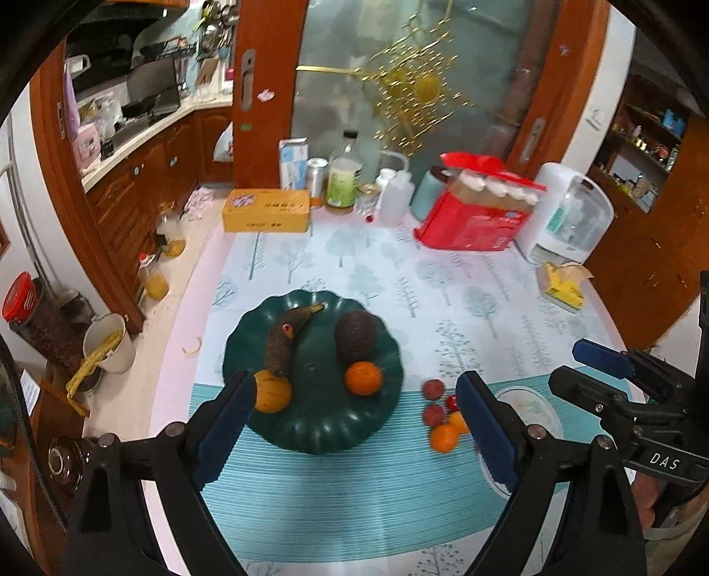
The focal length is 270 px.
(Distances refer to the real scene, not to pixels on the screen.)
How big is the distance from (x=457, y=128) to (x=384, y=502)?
0.78 metres

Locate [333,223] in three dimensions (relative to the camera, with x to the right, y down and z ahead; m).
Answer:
(-0.044, -0.170, 0.585)

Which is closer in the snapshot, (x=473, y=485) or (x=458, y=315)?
(x=473, y=485)

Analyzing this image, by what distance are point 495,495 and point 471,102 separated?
80.6 cm

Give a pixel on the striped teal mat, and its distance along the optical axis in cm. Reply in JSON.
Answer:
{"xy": [337, 501], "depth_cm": 25.6}

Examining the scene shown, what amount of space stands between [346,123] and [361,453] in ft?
2.15

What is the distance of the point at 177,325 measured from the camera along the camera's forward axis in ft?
1.19

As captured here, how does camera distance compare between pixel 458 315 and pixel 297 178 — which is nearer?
pixel 458 315

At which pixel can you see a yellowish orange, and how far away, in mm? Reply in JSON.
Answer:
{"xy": [270, 392], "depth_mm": 282}

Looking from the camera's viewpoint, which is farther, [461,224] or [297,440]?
[461,224]

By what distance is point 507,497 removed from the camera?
0.884 feet

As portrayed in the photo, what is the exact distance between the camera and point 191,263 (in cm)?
138.7

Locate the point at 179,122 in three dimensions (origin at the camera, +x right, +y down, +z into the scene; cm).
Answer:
(-111.8, -114.9, 120.0)

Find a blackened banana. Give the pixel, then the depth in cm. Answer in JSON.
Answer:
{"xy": [283, 343], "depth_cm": 32.1}

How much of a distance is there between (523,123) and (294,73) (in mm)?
598

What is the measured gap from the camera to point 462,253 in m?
0.60

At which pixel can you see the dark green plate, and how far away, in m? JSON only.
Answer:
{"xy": [328, 431], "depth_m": 0.302}

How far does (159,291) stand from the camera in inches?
45.76

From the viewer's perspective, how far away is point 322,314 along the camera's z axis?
409 mm

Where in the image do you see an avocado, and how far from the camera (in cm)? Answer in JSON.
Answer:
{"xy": [355, 334], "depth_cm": 34.7}

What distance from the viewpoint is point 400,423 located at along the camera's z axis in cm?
33.3

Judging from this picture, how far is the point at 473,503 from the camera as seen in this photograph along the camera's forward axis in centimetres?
26.6
